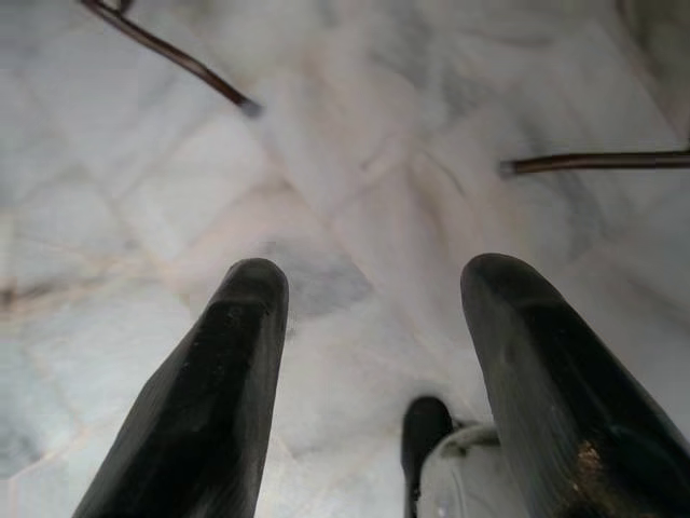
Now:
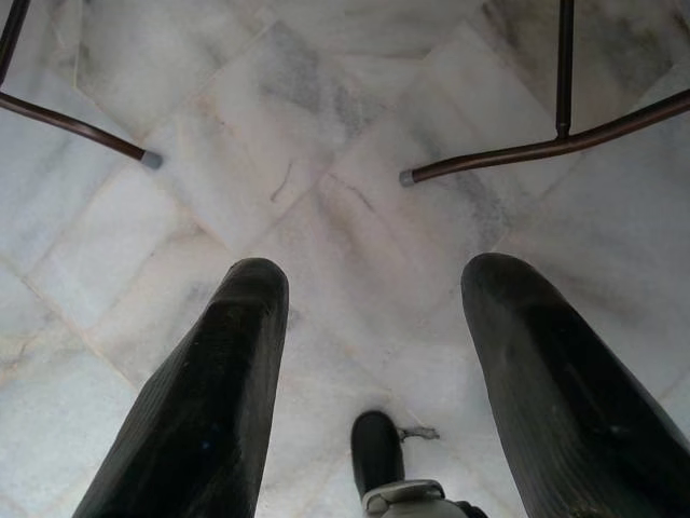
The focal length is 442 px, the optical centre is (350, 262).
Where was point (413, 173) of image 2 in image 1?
[512, 164]
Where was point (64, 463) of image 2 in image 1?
[123, 385]
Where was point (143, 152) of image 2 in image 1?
[244, 100]
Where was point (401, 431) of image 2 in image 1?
[456, 422]
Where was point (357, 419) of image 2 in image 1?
[412, 401]
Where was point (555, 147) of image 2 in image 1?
[686, 158]
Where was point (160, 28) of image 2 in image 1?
out of view
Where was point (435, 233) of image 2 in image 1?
[524, 230]
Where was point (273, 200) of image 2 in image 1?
[363, 168]
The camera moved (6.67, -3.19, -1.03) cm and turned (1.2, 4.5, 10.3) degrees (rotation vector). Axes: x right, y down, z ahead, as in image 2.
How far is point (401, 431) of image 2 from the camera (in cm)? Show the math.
Match in image 1: (456, 422)
Lens distortion: small
Without the rotation = (456, 422) rotated by (-1.2, -4.5, -10.3) degrees = (448, 411)
Disparity in x = 448 - 401 = 47 px
Pixels from centre = 448 - 350 = 98 px
Depth = (focal length * move right - pixels from centre * move ahead) / disparity = (442 * 6.67 - 98 * (-1.03)) / 47 = (2948.14 - (-100.94)) / 47 = 3049.08 / 47 = 64.9 cm
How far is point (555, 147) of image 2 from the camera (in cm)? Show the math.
Match in image 1: (686, 158)
Lens distortion: small
Without the rotation = (686, 158) rotated by (-1.2, -4.5, -10.3) degrees = (611, 121)
Disparity in x = 611 - 555 = 56 px
Pixels from centre = 611 - 350 = 261 px
Depth = (focal length * move right - pixels from centre * move ahead) / disparity = (442 * 6.67 - 261 * (-1.03)) / 56 = (2948.14 - (-268.83)) / 56 = 3216.97 / 56 = 57.4 cm
